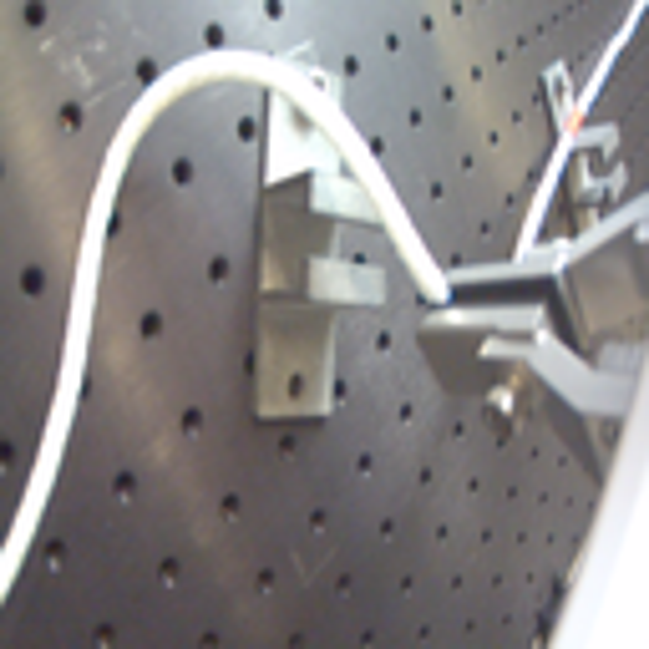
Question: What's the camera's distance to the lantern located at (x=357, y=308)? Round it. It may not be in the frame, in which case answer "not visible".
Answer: not visible

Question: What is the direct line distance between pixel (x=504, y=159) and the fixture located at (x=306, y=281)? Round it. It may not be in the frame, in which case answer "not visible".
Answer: roughly 6 in

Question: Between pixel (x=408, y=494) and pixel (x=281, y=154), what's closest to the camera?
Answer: pixel (x=281, y=154)

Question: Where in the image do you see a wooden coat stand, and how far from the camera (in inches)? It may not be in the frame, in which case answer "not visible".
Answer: not visible

